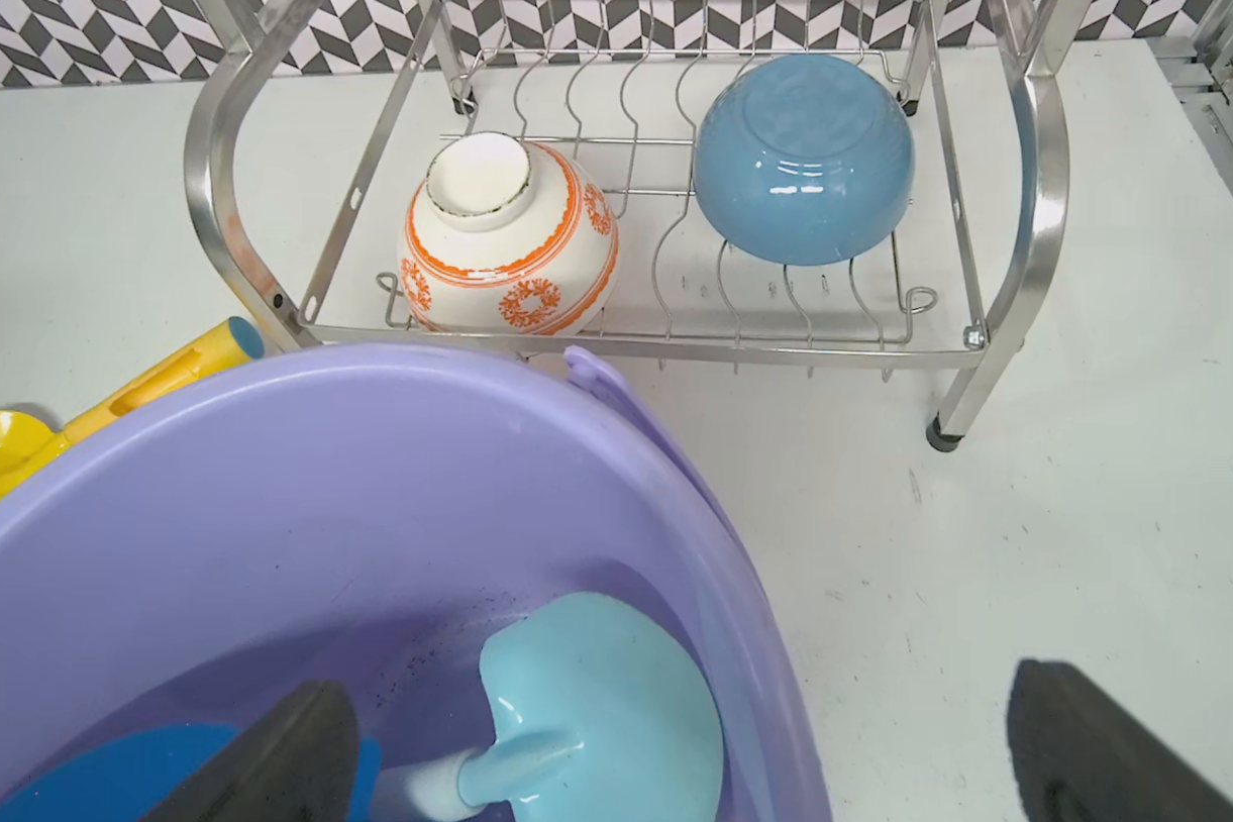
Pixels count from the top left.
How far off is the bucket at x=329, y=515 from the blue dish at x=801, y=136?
243 millimeters
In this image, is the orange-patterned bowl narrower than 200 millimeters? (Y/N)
Y
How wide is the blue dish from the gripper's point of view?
102 millimeters
